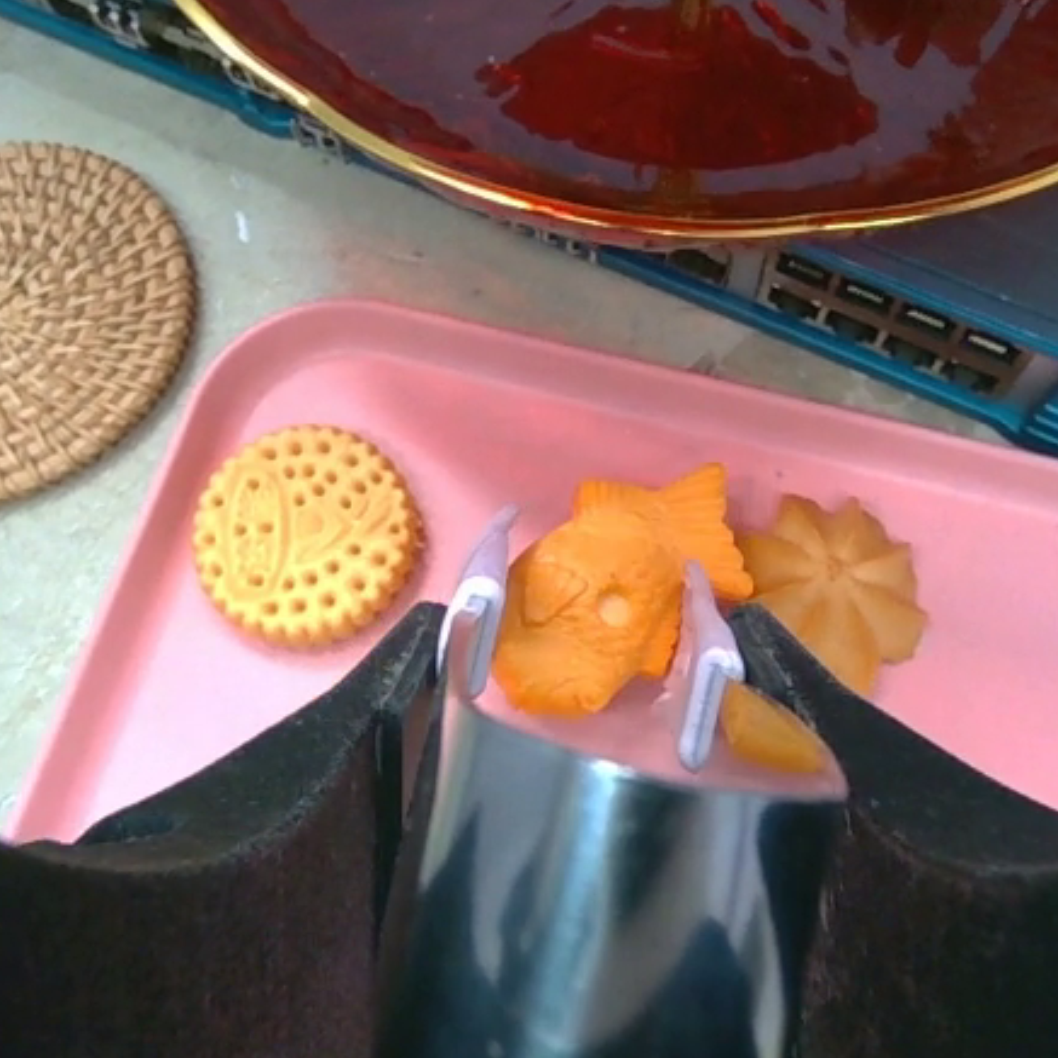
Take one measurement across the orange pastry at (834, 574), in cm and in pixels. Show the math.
Real size ≈ 3.9 cm
Endpoints: (776, 520), (913, 649)
Apparent size = √((913 - 776)² + (649 - 520)²) = 188 px
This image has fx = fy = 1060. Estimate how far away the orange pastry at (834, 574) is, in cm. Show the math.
Distance = focal length × real size / apparent size = 1060 × 3.9 / 188 = 22.0 cm
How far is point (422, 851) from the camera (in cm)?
9.4
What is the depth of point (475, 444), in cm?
24.0
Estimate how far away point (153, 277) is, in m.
0.251
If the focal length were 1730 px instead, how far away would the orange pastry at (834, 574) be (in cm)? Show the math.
Distance = focal length × real size / apparent size = 1730 × 3.9 / 188 = 35.9 cm
